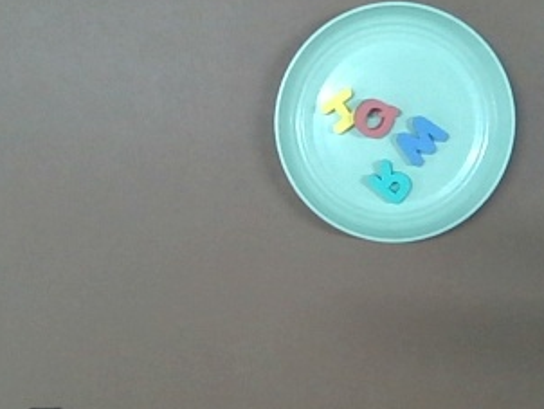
Q: How far off is pixel column 332, row 26 from whoever took this picture in mm? Roughly is fine.
A: I'd say 573 millimeters.
Q: Under 330 millimeters from the camera, pixel column 150, row 181? (yes/no)
A: No.
Q: How far apart, point to point, are pixel column 114, row 298 and pixel column 433, row 298 in mm? Roughly is fine.
A: Roughly 285 millimeters in a straight line.
Q: What's the depth of pixel column 44, row 211 in this frame in mm? Roughly is fine.
A: Close to 639 millimeters.
Q: From the camera, how far is pixel column 433, row 298 in mm? Roughly is fine.
A: 612 millimeters.
Q: i need the depth for pixel column 114, row 298
Give it in mm. Roughly is fine.
A: The camera is 641 millimeters from pixel column 114, row 298.
Q: Find the depth of pixel column 202, row 263. Give it in mm. Roughly is fine.
A: 630 millimeters, roughly.
